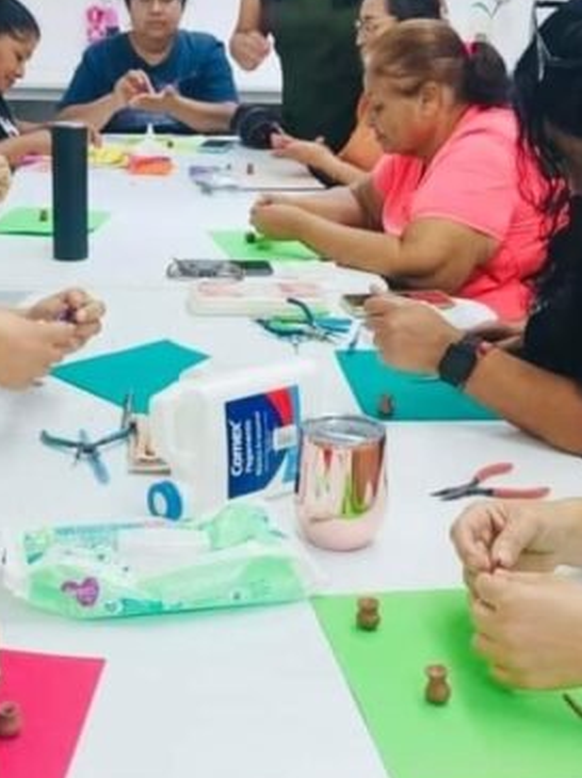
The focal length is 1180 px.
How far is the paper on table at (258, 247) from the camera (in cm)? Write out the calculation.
Opposite edges: (210, 233), (319, 259)
Actual span parallel to the image plane: about 24.3 cm
Apparent span = sqrt((319 - 210)^2 + (259 - 233)^2) = 112 px
Distance from the camera = focal length * actual span / apparent span = 1180 * 24.3 / 112 = 256.0 cm
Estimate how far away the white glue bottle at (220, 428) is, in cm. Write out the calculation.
Opposite edges: (149, 417), (304, 417)
Actual span parallel to the image plane: about 16.5 cm
Apparent span = 304 - 149 = 155 px
Distance from the camera = focal length * actual span / apparent span = 1180 * 16.5 / 155 = 125.6 cm
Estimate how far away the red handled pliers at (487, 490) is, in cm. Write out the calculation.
Opposite edges: (432, 492), (549, 488)
Actual span parallel to the image plane: about 13.5 cm
Apparent span = sqrt((549 - 432)^2 + (492 - 488)^2) = 117 px
Distance from the camera = focal length * actual span / apparent span = 1180 * 13.5 / 117 = 136.2 cm
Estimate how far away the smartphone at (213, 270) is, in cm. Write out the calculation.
Opposite edges: (166, 268), (272, 268)
Actual span parallel to the image plane: about 20.3 cm
Apparent span = 272 - 166 = 106 px
Distance from the camera = focal length * actual span / apparent span = 1180 * 20.3 / 106 = 226.0 cm
